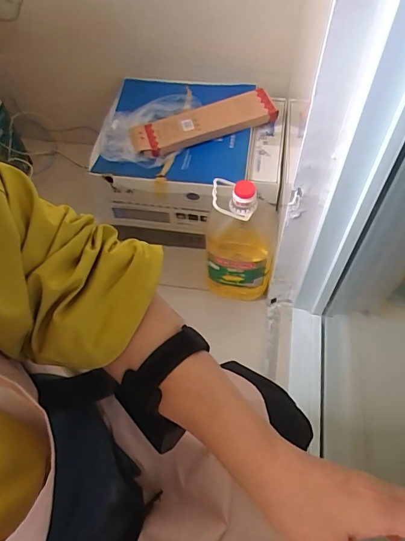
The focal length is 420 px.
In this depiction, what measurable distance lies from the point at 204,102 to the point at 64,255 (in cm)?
88.2

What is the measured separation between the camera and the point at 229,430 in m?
0.29

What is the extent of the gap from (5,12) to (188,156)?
523 millimetres

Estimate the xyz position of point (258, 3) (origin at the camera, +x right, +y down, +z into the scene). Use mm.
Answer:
(134, -640, 998)

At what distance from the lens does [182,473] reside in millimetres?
448

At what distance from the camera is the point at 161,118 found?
40.79 inches

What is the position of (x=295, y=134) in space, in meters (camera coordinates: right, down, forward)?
(0.229, -0.335, 1.029)

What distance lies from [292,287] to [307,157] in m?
0.36

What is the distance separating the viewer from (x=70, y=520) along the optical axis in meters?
0.38

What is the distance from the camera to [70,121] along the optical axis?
129.4 cm

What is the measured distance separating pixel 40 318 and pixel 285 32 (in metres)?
1.03

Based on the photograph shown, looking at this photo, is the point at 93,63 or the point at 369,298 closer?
the point at 369,298

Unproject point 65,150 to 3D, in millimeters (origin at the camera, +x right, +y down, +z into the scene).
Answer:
(-434, -380, 1315)

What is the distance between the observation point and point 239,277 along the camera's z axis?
0.94 metres

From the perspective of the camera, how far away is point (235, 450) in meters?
0.28

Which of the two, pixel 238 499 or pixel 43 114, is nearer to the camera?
pixel 238 499

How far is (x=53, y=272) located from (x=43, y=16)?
46.65 inches

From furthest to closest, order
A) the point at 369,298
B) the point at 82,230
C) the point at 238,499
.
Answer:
the point at 369,298 → the point at 238,499 → the point at 82,230

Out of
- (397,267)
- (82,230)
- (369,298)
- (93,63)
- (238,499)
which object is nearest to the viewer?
(82,230)

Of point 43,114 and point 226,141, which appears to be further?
point 43,114

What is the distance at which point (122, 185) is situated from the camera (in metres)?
0.95

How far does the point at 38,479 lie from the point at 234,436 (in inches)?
4.94

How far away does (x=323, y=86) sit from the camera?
1.754 ft
